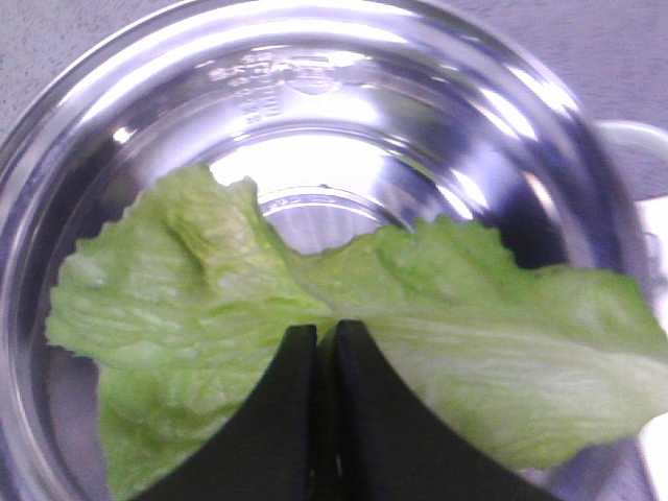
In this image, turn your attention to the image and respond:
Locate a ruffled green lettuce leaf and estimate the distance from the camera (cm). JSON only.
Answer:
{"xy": [199, 303], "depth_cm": 13.5}

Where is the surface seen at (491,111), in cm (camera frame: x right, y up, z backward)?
(6.7, 4.6, -20.4)

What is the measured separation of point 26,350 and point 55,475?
0.050 meters

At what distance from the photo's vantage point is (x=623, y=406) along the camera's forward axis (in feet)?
0.408

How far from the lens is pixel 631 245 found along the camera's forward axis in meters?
0.190

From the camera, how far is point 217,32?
8.44 inches

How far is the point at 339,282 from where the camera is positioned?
0.134 meters

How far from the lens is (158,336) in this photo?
13.5cm

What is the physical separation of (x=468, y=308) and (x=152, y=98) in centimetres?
15.7

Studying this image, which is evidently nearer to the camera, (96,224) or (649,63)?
(96,224)

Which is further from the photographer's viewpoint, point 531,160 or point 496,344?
point 531,160

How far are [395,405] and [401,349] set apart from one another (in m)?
0.047

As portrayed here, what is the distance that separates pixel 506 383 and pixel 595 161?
11.0 centimetres

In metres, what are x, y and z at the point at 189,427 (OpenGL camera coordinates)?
(-0.034, -0.051, -0.133)

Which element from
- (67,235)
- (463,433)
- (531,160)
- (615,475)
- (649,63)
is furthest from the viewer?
(649,63)

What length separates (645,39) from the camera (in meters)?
0.345

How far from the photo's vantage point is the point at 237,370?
0.132m

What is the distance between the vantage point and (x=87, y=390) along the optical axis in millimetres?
197
